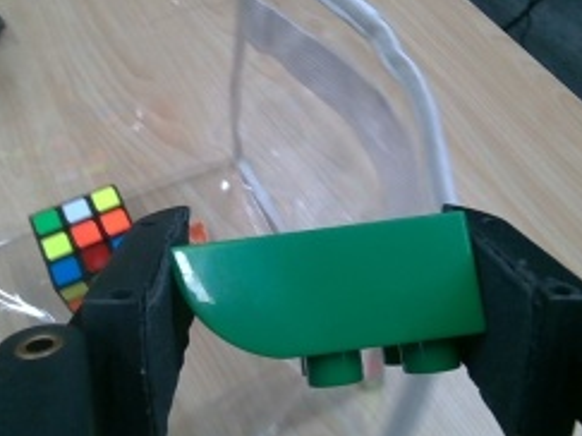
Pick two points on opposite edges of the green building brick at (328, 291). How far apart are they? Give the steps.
True size ≈ 2.5 cm
Opposite edges: (321, 230), (340, 383)
Apparent size = √((340 − 321)² + (383 − 230)²) = 154 px
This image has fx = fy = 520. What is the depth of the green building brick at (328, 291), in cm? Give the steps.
Depth = focal length × true size / apparent size = 520 × 2.5 / 154 = 8.4 cm
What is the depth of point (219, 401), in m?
0.321
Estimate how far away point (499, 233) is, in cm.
8.7
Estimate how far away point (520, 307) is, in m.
0.073
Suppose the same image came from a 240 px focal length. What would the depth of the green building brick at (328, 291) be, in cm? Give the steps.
Depth = focal length × true size / apparent size = 240 × 2.5 / 154 = 3.9 cm
